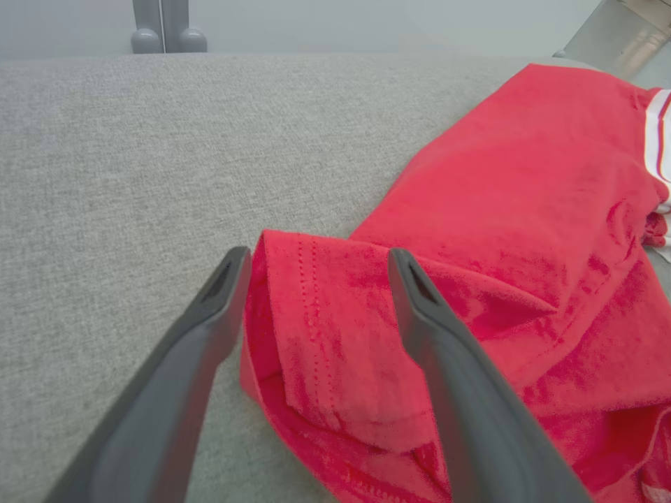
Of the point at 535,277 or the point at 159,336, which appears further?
the point at 535,277

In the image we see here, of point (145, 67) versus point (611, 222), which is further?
point (145, 67)

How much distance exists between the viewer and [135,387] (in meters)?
0.061

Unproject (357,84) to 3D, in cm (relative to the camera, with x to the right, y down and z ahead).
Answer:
(1.7, -13.4, 26.9)

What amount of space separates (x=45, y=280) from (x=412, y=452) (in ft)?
0.483

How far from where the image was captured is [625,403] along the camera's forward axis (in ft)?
0.457

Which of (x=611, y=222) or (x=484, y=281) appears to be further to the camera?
(x=611, y=222)

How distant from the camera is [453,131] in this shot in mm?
222

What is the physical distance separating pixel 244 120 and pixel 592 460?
23.5cm

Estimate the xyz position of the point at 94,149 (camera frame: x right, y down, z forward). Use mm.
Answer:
(-120, -51, 158)

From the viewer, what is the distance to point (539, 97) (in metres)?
0.251

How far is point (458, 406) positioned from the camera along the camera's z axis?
6.6cm

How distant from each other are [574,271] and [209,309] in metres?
0.150

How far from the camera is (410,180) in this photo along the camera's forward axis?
0.562 feet

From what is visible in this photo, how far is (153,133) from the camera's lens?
6.88 inches

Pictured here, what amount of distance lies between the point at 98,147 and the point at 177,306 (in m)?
0.099

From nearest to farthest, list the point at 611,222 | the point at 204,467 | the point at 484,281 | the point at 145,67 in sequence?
the point at 204,467
the point at 484,281
the point at 611,222
the point at 145,67

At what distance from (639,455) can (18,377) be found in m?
0.222

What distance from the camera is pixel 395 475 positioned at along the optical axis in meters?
0.119

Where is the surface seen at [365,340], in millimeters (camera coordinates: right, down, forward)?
(10, 31, 123)

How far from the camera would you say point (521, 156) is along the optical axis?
20.0 cm

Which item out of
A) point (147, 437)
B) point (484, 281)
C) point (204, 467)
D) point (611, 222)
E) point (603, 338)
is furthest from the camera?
point (611, 222)

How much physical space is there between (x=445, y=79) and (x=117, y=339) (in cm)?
33.1
